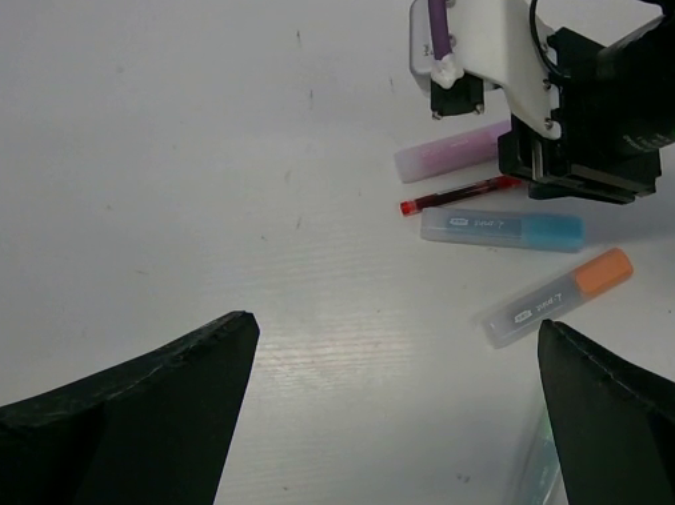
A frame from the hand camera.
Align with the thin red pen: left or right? Right.
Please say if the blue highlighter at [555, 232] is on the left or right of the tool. Right.
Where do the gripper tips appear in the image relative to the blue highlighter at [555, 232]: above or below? Below.
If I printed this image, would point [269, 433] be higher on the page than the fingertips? No.
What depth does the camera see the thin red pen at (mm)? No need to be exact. 389mm.
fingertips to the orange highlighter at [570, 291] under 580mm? Yes.
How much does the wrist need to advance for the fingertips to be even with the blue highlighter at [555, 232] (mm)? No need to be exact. 176mm.
